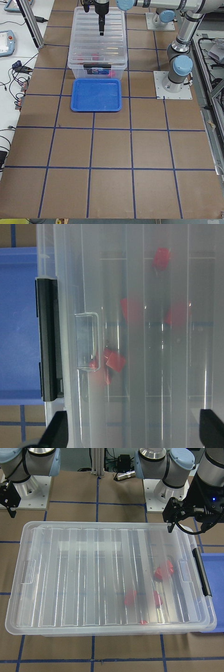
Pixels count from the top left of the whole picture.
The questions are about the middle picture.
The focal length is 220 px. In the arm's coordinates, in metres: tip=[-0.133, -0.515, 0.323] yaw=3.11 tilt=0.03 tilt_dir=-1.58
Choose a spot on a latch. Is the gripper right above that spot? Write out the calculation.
Latch: pixel (49, 338)
Where the gripper would land: (122, 351)
Gap right in the image: about -0.105 m
Gap up in the image: about 0.046 m
Image right, in the arm's axes = (cos(yaw), sin(yaw)) = (cos(3.11), sin(3.11)) = (-1.000, 0.032)
Image up, in the arm's axes = (-sin(yaw), cos(yaw)) = (-0.032, -1.000)
Move = gap right * image right + gap up * image up = -0.105 * (-1.000, 0.032) + 0.046 * (-0.032, -1.000) = (0.104, -0.049) m
Target = tip + move = (-0.133, -0.515) + (0.104, -0.049) = (-0.029, -0.564) m
Length of the move = sqrt(0.104^2 + (-0.049)^2) = 0.115 m
Lined up (within 0.02 m)? 0.115 >= 0.02, so no
